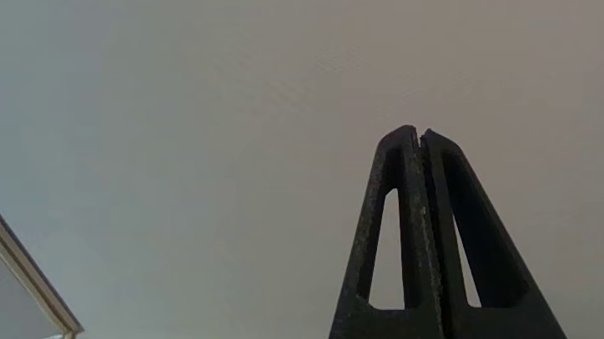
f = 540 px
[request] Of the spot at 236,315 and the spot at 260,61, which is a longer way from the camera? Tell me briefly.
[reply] The spot at 236,315, it's more distant.
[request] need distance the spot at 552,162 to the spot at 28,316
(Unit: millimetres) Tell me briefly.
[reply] They're about 878 millimetres apart.
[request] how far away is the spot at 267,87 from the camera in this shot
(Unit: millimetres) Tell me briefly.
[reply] I'd estimate 525 millimetres.
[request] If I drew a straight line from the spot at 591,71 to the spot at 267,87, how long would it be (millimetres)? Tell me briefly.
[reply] My estimate is 293 millimetres.
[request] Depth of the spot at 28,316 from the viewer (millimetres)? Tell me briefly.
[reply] Maybe 975 millimetres.
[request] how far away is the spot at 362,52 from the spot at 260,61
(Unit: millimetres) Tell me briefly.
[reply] About 95 millimetres apart.
